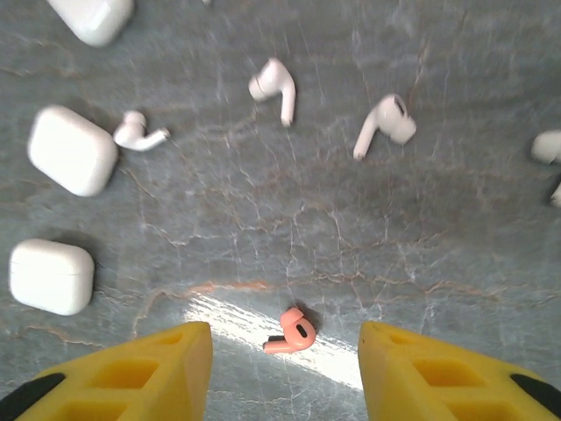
Can you tell how far the surface at (487, 118) is from the camera in meters? No need to be exact. Digits only. 0.15
Estimate the distance that separates the surface at (487, 118) and the surface at (225, 226). I need it in meters. No need to be exact. Digits only. 0.14
Q: distance between the surface at (373, 255) and the surface at (117, 53) in meters? No need to be exact. Digits only. 0.20
So how much further back is the surface at (95, 333) than the surface at (300, 245), then in meters? No need to be exact. Digits only. 0.04
How far is the surface at (373, 255) from me, looking through this camera in meters? No need to be exact. Digits only. 0.17
Along the viewing direction, how far away is the surface at (117, 53) in meters? No need to be exact. Digits only. 0.22
Where along the depth axis is the surface at (225, 226), counting from the camera in meters? No need to be exact. Digits only. 0.20
